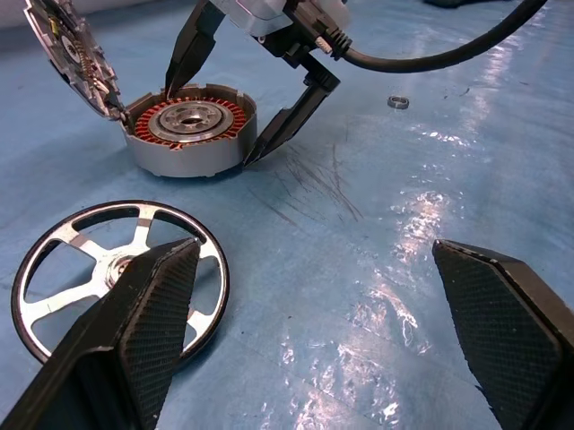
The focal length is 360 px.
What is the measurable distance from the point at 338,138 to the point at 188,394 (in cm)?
22.0

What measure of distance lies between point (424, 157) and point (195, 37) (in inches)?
7.42

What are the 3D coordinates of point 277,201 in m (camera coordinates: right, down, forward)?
(-0.006, -0.011, 0.229)

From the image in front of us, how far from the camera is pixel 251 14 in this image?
166 millimetres

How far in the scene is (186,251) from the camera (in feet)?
0.312

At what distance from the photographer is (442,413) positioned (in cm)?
13.8

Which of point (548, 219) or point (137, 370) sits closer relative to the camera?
point (137, 370)

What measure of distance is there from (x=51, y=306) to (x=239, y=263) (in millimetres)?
86

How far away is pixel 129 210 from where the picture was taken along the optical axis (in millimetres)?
170

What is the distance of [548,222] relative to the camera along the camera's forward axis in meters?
0.220

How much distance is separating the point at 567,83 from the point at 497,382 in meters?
0.470

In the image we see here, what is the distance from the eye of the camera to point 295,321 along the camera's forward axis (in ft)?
0.542

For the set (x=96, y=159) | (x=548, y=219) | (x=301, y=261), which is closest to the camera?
(x=301, y=261)

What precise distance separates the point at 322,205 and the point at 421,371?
0.113m

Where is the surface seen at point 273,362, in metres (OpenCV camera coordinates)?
(-0.006, 0.062, 0.150)

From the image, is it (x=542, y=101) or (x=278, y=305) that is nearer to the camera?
(x=278, y=305)

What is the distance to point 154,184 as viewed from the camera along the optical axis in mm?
238

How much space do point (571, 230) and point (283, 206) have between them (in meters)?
0.179

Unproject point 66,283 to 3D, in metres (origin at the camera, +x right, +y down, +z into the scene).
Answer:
(-0.112, 0.033, 0.177)

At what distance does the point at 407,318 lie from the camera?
0.169 m

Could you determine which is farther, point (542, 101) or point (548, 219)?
point (542, 101)

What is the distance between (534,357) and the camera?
0.063 m

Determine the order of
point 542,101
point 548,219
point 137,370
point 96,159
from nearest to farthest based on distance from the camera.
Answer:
1. point 137,370
2. point 548,219
3. point 96,159
4. point 542,101
